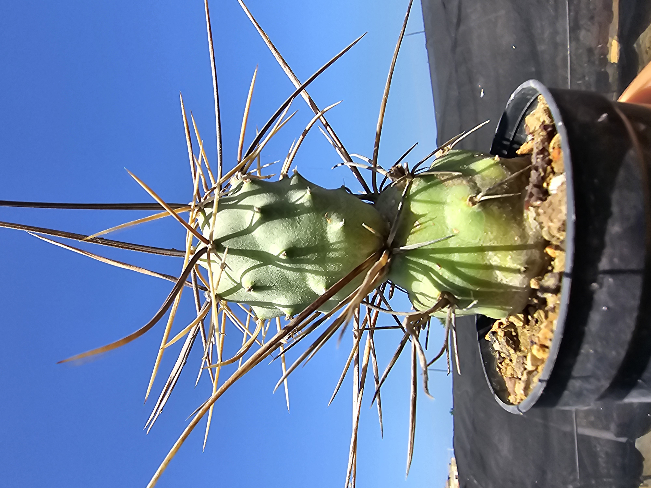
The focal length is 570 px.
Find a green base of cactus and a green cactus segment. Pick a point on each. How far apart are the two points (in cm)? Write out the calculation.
Green base of cactus: pixel (474, 232), depth ≈ 11.7 cm
Green cactus segment: pixel (288, 243), depth ≈ 11.2 cm
Gap in the image plane ≈ 3.8 cm
Depth gap = 11.7 - 11.2 = 0.5 cm
Straight-line distance = √(gap in the image plane² + depth gap²) = √(3.8² + 0.5²) = 3.8 cm
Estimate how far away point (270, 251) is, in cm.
11.3
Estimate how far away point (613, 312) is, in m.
0.106
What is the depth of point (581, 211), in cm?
10.4
